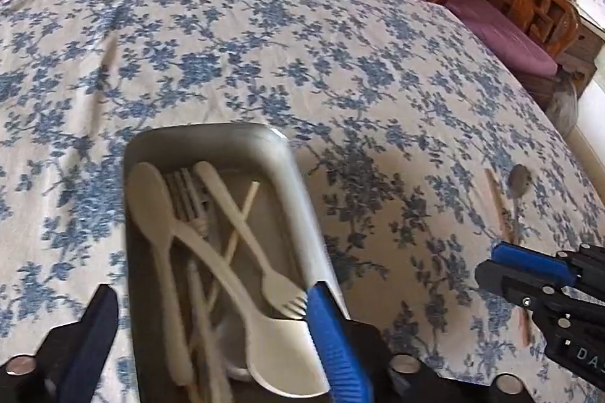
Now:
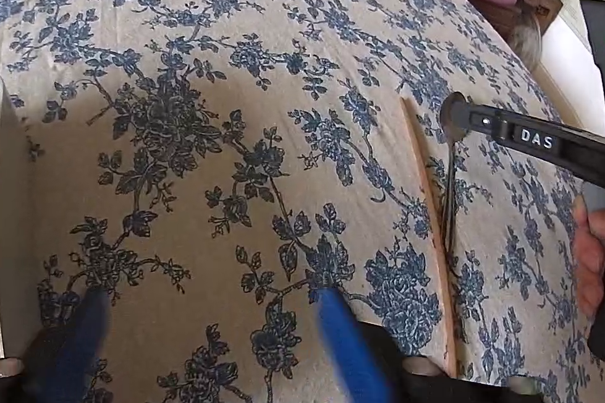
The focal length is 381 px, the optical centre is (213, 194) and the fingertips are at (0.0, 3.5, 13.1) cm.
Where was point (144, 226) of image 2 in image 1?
[360, 242]
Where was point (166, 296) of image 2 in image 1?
[378, 283]
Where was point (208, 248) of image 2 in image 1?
[395, 256]
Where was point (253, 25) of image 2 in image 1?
[392, 112]
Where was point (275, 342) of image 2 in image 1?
[436, 310]
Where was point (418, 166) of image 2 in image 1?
[497, 213]
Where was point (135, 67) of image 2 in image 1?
[329, 137]
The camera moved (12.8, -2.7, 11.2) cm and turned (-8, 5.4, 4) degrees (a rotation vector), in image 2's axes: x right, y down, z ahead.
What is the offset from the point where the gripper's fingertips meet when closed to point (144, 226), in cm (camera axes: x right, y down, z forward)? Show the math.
In image 1: (360, 242)
Lens distortion: too large to triangulate
Depth by eye ≈ 19.3 cm
Right of the camera = (x - centre x) * depth / focal length = (144 - 213) * 19.3 / 381 = -3.5 cm
Down from the camera = (y - centre y) * depth / focal length = (226 - 194) * 19.3 / 381 = 1.6 cm
From the fingertips = (right, down, depth) - fingertips = (-3.5, 1.6, 19.3) - (0.0, 3.5, 13.1) = (-3.5, -1.9, 6.2) cm
Between the fingers? no
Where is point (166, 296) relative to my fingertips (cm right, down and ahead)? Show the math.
In image 1: (378, 283)
Lens distortion: too large to triangulate
Depth by eye ≈ 17.7 cm
Right of the camera ≈ -2.3 cm
Down from the camera ≈ 4.9 cm
From the fingertips = (right, down, depth) - fingertips = (-2.3, 4.9, 17.7) - (0.0, 3.5, 13.1) = (-2.3, 1.4, 4.6) cm
Between the fingers? no
